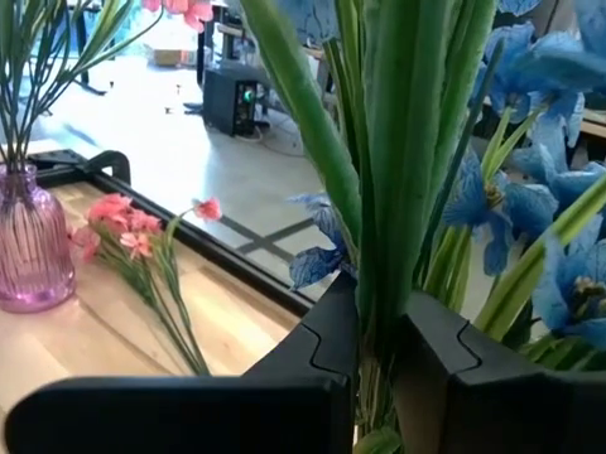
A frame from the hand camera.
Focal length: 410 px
Seen from the wrist camera, the pink vase is offset from the fingertips by 27.7 cm left.
The pink vase lies ahead of the gripper tips, along the gripper axis, by 22.4 cm.
